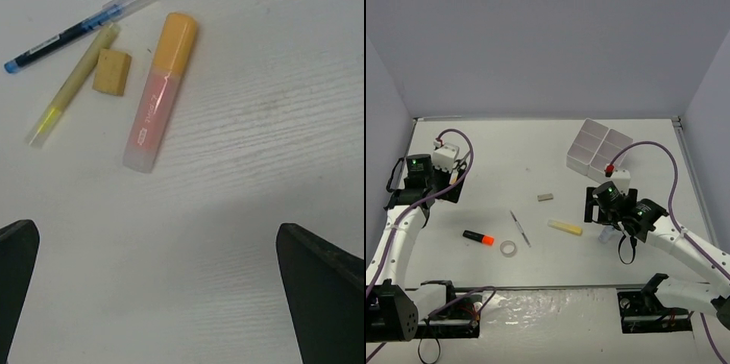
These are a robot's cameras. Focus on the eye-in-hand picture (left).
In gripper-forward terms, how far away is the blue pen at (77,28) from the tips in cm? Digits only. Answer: 22
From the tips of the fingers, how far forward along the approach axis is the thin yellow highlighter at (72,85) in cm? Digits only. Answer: 18
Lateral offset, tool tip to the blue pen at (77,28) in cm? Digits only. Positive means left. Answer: 7
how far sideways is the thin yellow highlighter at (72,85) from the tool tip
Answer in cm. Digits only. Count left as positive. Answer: 7
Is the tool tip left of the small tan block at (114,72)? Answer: No.
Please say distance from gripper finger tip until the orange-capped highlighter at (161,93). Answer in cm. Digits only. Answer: 17
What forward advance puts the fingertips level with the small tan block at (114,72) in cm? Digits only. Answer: 18
